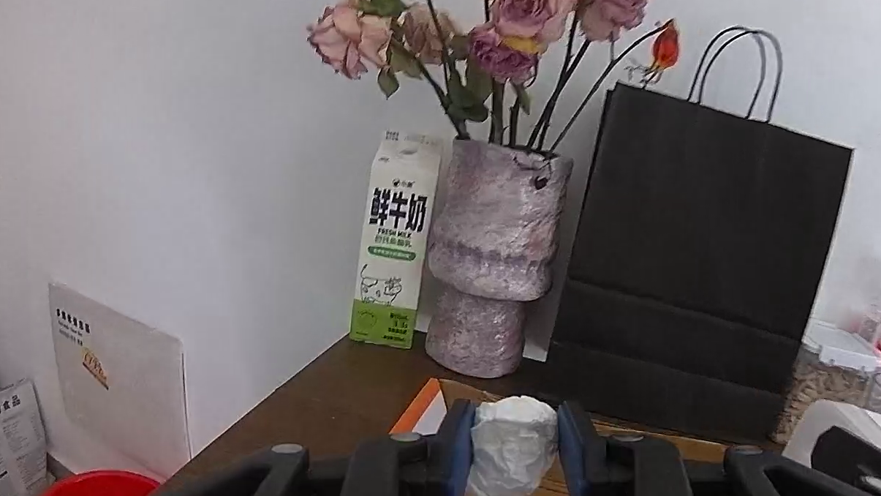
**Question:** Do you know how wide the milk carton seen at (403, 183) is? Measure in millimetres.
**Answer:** ~69 mm.

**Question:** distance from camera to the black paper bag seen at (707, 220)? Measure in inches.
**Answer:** ~19.7 in.

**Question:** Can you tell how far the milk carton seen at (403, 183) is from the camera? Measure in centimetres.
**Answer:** ~55.0 cm.

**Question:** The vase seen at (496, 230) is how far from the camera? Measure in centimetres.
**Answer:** ~51.6 cm.

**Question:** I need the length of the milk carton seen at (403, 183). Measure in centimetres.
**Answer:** ~23.0 cm.

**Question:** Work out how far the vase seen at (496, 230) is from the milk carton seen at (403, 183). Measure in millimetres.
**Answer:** ~116 mm.

